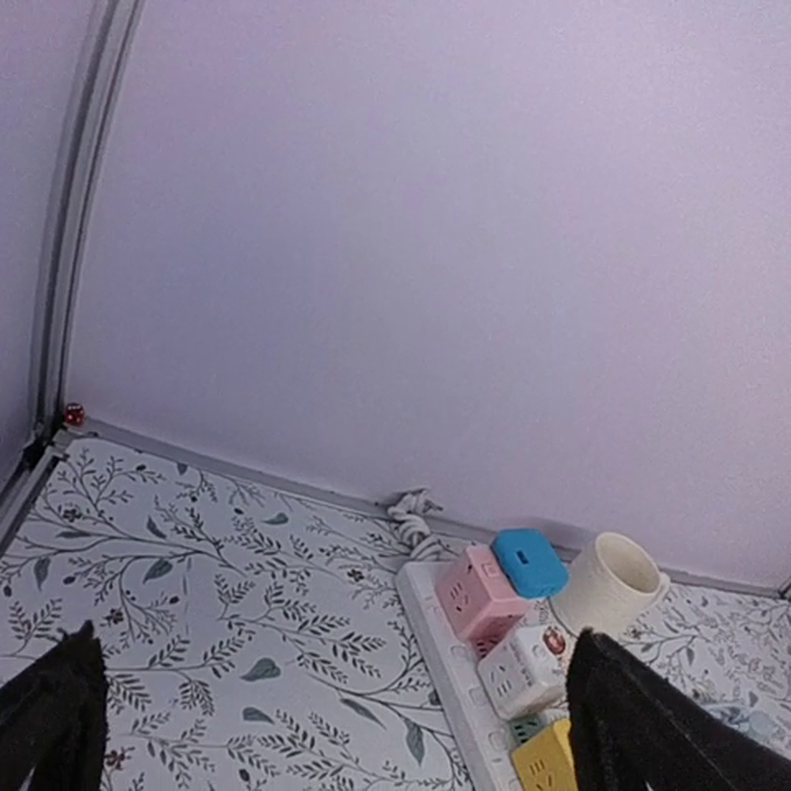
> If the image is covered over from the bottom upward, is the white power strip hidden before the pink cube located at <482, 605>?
yes
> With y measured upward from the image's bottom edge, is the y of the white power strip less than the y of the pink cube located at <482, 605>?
yes
